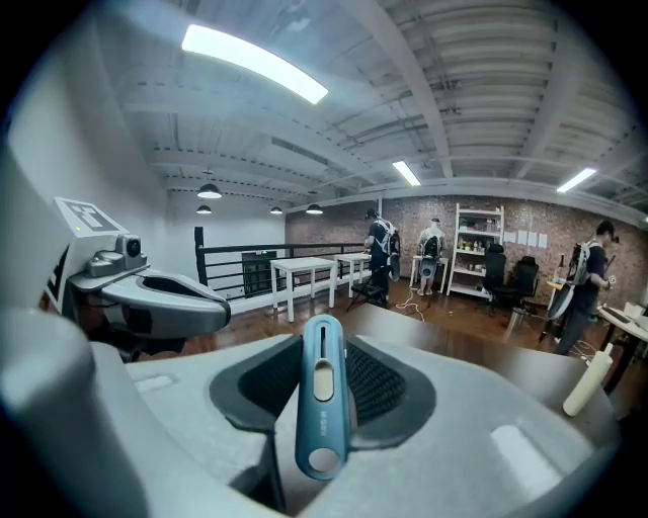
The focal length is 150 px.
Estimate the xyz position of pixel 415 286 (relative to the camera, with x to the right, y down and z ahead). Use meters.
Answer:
(2.217, 0.694, 3.427)

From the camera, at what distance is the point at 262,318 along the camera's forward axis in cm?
198.4

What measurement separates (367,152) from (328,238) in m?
3.352

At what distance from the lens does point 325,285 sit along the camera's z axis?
3270 mm

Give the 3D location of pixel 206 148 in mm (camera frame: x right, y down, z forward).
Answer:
(-2406, -2232, 2219)

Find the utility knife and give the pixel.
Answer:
(324, 405)

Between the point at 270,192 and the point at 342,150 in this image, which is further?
the point at 270,192

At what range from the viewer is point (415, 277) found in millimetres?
3792

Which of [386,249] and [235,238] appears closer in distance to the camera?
[386,249]

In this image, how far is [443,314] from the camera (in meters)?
2.064

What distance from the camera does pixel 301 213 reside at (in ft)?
21.620

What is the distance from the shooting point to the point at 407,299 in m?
2.696

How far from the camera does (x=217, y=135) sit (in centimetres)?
193.1

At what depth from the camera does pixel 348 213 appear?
5086 millimetres

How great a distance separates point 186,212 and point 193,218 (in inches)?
12.40

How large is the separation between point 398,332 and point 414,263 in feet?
11.177

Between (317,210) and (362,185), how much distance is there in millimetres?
1590

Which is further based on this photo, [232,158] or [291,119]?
[232,158]
